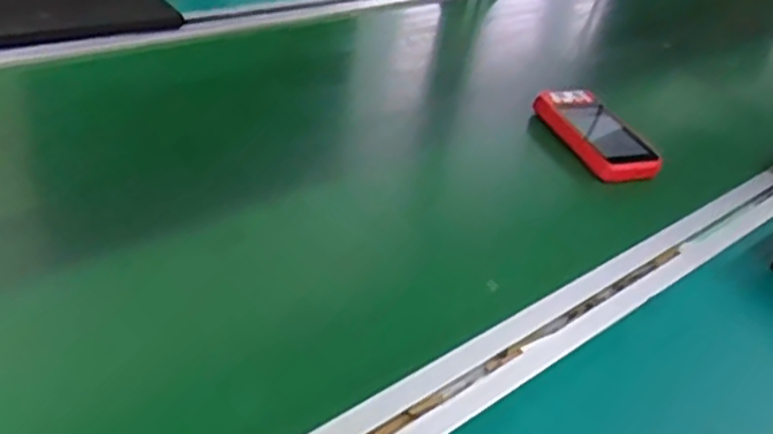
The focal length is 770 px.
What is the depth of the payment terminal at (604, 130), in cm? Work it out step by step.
Endpoints: (546, 90), (643, 180)
Physical span ≈ 11.8 cm
Span in the image = sqrt((643 - 546)^2 + (180 - 90)^2) = 132 px
Distance = focal length * physical span / span in the image = 770 * 11.8 / 132 = 68.8 cm
